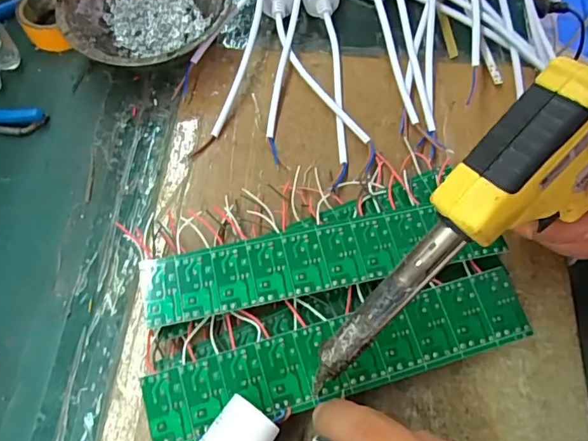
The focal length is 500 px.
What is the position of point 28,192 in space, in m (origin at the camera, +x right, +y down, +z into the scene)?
(-0.184, -0.019, 0.339)

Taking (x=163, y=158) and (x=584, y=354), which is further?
(x=163, y=158)

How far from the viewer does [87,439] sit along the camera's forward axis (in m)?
0.274

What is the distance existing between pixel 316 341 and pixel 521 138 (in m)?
0.140

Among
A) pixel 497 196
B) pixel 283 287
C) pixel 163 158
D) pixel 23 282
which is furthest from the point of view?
pixel 163 158

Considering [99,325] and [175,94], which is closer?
[99,325]

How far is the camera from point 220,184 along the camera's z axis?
0.336 m

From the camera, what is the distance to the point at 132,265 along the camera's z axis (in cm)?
31.5

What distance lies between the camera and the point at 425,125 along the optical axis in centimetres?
35.7

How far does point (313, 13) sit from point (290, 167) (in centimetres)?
14.6

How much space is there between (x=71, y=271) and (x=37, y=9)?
232 mm

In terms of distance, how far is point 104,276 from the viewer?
12.35 inches

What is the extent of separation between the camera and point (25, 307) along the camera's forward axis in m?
0.305

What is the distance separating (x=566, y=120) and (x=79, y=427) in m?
0.282

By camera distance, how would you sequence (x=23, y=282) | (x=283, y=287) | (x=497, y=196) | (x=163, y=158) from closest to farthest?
1. (x=497, y=196)
2. (x=283, y=287)
3. (x=23, y=282)
4. (x=163, y=158)

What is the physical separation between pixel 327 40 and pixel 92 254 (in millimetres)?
238

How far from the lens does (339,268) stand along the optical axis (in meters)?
0.282

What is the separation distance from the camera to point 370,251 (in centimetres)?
28.6

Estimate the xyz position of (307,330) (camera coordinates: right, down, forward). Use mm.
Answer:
(7, 58, 269)

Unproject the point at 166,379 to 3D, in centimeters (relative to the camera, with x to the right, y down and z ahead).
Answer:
(-6.5, 8.1, 25.7)

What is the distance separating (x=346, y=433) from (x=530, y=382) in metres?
0.131

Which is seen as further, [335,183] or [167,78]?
[167,78]

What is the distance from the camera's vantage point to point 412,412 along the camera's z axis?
0.921 ft
